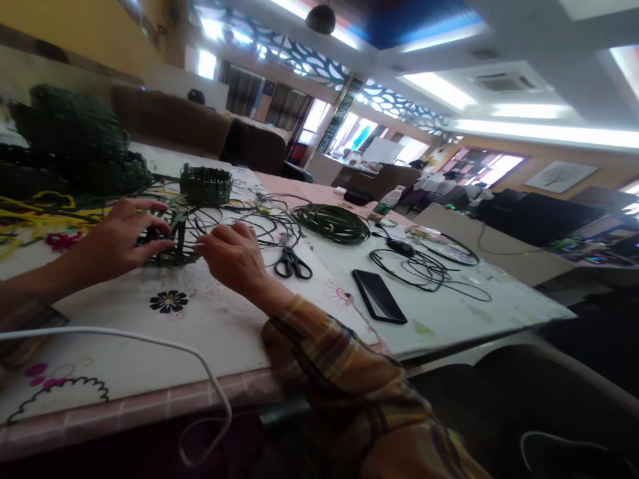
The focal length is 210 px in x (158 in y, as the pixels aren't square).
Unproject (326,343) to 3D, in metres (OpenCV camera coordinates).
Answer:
(0.006, 0.169, 0.254)

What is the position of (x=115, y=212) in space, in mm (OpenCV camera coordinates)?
(-230, -41, 193)

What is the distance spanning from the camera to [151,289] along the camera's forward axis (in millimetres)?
268

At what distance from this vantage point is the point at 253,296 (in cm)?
25.7

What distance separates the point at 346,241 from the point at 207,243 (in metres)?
0.50

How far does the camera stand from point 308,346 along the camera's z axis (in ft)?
0.81

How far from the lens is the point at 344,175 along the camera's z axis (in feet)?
13.06

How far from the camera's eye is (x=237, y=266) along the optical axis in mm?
239

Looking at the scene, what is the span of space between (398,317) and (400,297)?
0.267 ft

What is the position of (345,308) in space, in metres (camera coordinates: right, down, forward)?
(0.046, 0.177, 0.415)

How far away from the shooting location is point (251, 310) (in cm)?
31.4

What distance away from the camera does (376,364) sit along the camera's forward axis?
0.26 meters

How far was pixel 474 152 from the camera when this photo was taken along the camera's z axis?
735.0 cm

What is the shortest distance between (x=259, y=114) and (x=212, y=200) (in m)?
5.22

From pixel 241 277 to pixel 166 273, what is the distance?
17.5 cm

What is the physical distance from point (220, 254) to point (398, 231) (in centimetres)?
93.2

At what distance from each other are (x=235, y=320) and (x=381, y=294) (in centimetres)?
34.1

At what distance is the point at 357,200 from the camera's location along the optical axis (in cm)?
126.0
